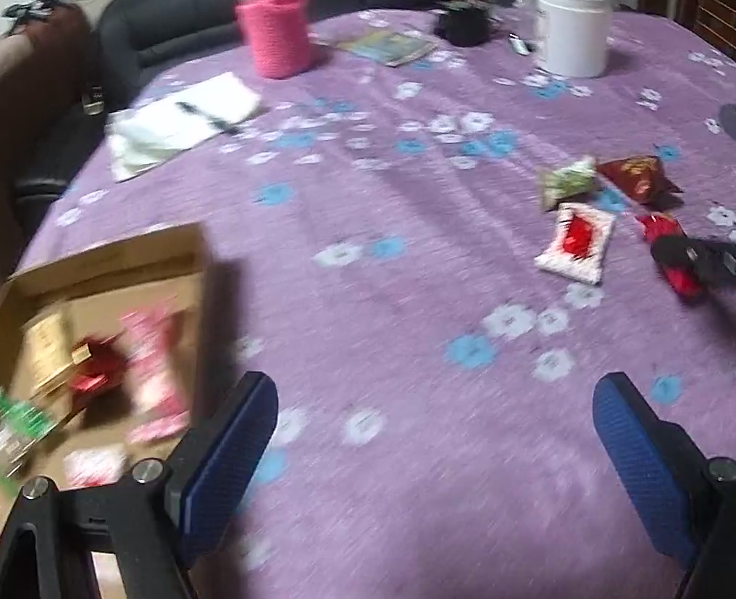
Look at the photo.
Prompt: Please identify which of the open cardboard box at x=100, y=266 and the pen at x=234, y=128 is nearest the camera.
A: the pen
B: the open cardboard box
Response: B: the open cardboard box

Prompt: What distance separates the pink-sleeved bottle at x=274, y=19 from the camera?
A: 21.8 centimeters
B: 173.7 centimeters
C: 43.6 centimeters
D: 87.0 centimeters
Response: C: 43.6 centimeters

Prompt: What's the depth to pixel x=164, y=397?
A: 37.2 centimeters
B: 22.4 centimeters
Response: B: 22.4 centimeters

Prompt: Farther one, the loose packets at x=575, y=241 or the white tub at x=575, y=19?
A: the white tub
B: the loose packets
Response: A: the white tub

Prompt: I'm wondering how far the open cardboard box at x=100, y=266 is from pixel x=679, y=103.
A: 55.9 centimeters
B: 116.5 centimeters
C: 242.7 centimeters
D: 505.4 centimeters
Response: A: 55.9 centimeters

Prompt: From the camera, how far is pixel x=116, y=10?
A: 78.0 centimeters
B: 115.2 centimeters
C: 170.1 centimeters
D: 251.2 centimeters
Response: B: 115.2 centimeters

